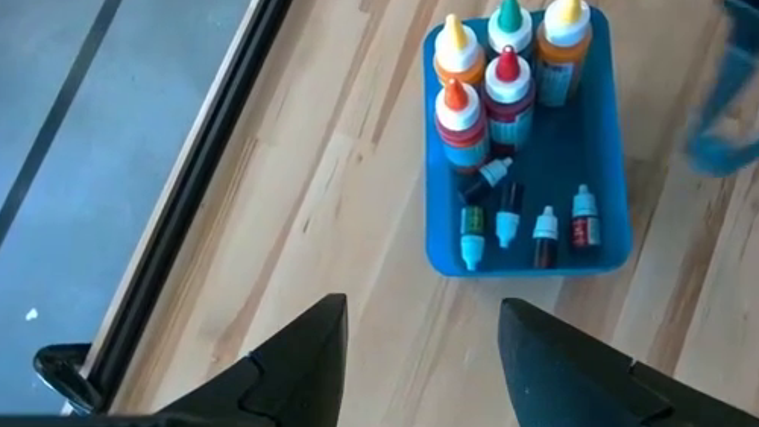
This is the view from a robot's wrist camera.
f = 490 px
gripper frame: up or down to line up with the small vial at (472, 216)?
Down.

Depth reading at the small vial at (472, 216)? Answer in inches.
14.6 inches.

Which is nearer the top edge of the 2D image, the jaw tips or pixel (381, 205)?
Pixel (381, 205).

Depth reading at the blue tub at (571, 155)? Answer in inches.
14.9 inches.

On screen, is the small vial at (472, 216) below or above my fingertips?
Above.

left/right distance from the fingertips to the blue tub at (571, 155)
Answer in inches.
5.1 inches right.

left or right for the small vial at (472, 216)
Right.

